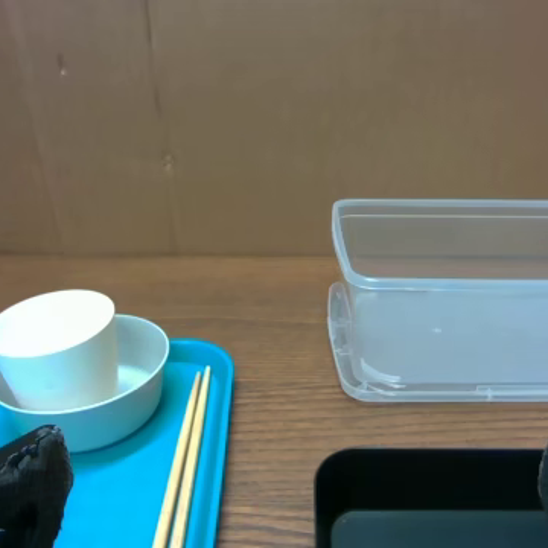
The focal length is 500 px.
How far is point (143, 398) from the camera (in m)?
0.342
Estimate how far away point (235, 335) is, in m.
0.473
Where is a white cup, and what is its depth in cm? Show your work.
Pixel: (49, 337)
Opposite edges: (47, 294), (54, 409)
Size in pixels = √((54 − 47)² + (409 − 294)²) = 115 px
Real size ≈ 7.9 cm
Distance = focal length × real size ÷ size in pixels = 500 × 7.9 ÷ 115 = 34.3 cm
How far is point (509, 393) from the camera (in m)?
0.385
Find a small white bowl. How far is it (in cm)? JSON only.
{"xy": [99, 423], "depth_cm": 32.1}
